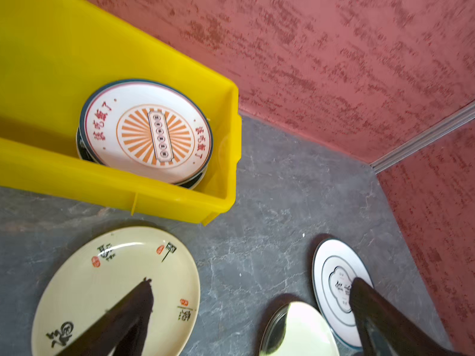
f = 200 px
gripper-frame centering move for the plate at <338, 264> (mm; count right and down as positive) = [190, 266]
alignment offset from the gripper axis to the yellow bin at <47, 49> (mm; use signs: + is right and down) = [-311, -112]
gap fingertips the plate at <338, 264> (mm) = 407
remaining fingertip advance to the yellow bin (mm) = 303
